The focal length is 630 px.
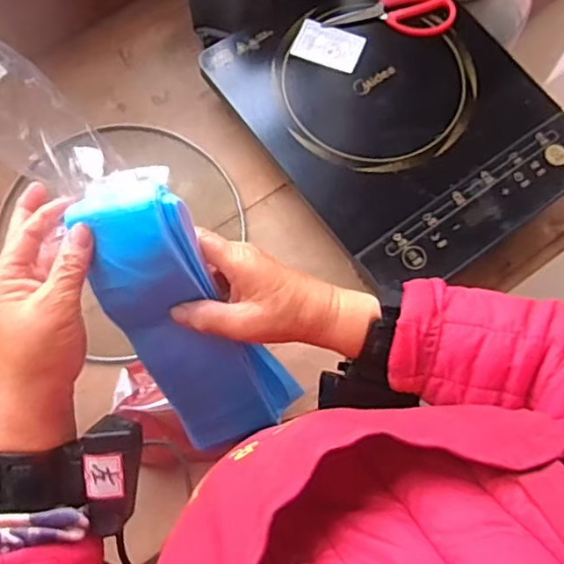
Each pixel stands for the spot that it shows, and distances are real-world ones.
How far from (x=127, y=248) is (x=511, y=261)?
1.439ft

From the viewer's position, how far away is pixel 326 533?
0.259 metres

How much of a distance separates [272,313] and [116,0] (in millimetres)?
518

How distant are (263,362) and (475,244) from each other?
9.83 inches

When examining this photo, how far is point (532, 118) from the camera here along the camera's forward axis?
0.653 meters

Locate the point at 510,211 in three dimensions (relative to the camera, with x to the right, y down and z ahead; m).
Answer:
(0.228, -0.071, 0.630)

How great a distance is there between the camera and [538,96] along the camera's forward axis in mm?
658

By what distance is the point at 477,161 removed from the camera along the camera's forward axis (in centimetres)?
64.3

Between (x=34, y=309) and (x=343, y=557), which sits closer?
(x=343, y=557)

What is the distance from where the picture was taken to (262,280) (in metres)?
0.419

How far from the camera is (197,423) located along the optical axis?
490 mm

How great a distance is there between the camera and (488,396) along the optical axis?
414mm

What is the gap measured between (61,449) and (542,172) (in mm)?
516

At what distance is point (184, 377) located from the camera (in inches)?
17.91

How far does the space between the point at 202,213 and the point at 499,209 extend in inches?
12.19

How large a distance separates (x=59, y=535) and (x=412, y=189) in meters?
0.440

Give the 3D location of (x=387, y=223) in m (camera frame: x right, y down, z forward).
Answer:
(0.104, -0.058, 0.622)

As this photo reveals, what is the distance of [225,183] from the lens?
2.281ft

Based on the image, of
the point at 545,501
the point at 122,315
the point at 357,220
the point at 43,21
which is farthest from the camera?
the point at 43,21

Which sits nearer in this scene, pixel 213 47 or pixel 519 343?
pixel 519 343

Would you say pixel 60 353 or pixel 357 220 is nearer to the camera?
pixel 60 353

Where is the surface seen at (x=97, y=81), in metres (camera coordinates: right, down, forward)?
(-0.212, -0.231, 0.726)

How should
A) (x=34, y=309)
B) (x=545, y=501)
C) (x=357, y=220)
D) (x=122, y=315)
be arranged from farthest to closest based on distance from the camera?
(x=357, y=220) > (x=122, y=315) > (x=34, y=309) > (x=545, y=501)
